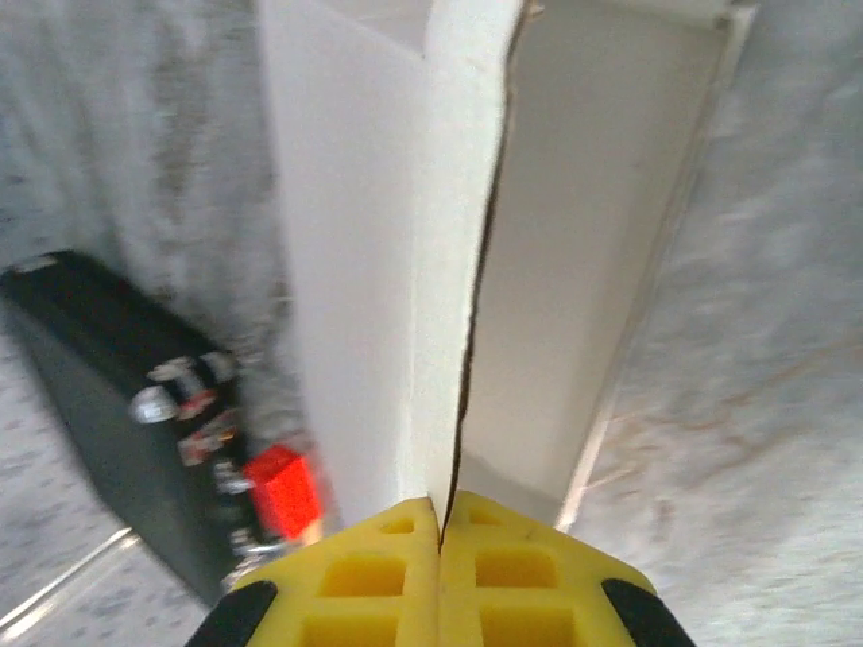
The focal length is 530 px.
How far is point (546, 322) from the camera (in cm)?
18.9
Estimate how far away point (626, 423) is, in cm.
19.2
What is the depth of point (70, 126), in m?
0.335
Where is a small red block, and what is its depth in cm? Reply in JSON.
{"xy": [283, 492], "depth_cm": 35.8}
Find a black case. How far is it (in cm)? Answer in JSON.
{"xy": [142, 390], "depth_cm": 31.5}
